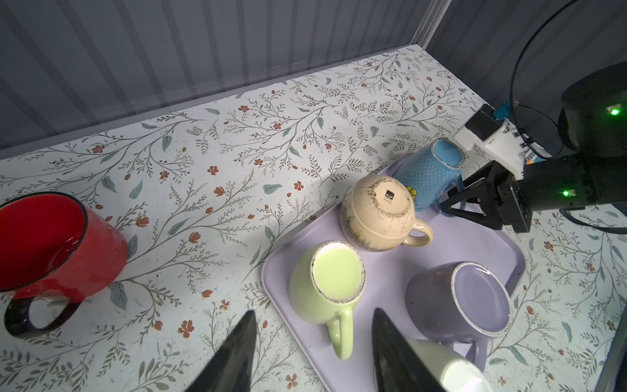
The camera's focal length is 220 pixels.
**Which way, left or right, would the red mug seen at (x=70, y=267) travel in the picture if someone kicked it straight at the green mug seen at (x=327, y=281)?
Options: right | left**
right

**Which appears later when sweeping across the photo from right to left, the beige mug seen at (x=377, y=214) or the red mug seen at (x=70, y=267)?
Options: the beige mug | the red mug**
the red mug

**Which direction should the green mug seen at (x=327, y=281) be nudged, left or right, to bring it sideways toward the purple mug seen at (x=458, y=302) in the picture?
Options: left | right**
right

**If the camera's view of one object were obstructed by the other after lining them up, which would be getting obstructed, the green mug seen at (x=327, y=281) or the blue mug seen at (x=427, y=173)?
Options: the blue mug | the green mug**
the blue mug

